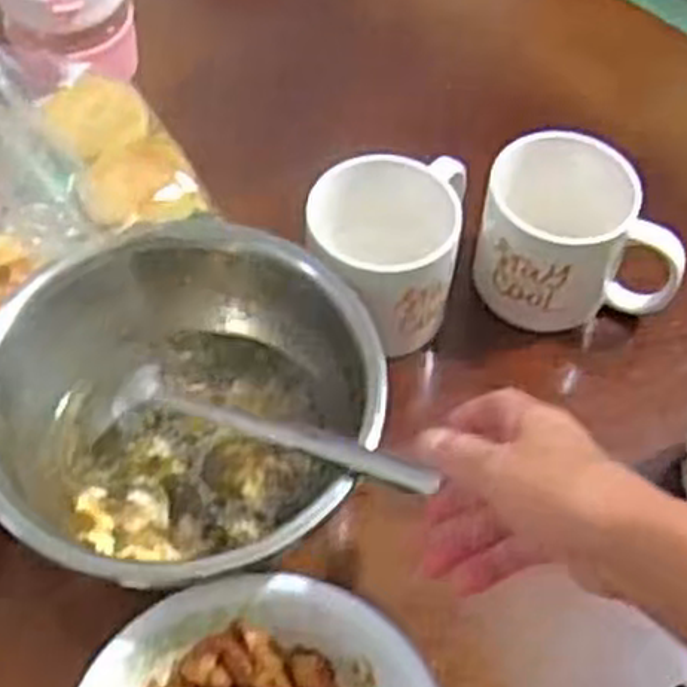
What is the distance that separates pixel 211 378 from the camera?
2.158 feet

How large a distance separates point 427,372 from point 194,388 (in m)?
0.186

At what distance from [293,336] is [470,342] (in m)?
0.157

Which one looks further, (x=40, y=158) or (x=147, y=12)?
(x=147, y=12)

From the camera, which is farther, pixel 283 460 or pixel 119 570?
pixel 283 460

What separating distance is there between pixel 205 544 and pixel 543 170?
304 mm

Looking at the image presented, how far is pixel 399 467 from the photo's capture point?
1.722 feet

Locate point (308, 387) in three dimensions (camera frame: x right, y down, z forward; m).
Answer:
(-0.021, 0.027, 0.655)

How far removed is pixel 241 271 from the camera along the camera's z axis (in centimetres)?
65.2

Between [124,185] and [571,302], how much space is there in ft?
0.939

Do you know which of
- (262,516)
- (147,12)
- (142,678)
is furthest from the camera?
(147,12)

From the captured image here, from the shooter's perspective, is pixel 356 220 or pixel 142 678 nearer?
pixel 142 678

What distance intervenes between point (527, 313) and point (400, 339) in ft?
0.291

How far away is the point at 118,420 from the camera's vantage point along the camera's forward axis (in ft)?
2.085

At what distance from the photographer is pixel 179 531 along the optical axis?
0.597 m

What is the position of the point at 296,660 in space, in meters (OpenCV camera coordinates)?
(-0.024, 0.160, 0.544)

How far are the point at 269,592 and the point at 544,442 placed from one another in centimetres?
17.6

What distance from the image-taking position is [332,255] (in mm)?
625

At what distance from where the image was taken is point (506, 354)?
759 mm

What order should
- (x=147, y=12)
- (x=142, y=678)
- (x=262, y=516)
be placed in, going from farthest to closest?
(x=147, y=12)
(x=262, y=516)
(x=142, y=678)

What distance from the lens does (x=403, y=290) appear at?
0.629 m

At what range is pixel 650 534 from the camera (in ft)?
1.316

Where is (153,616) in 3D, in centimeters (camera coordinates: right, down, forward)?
(-9.5, 13.7, 53.9)
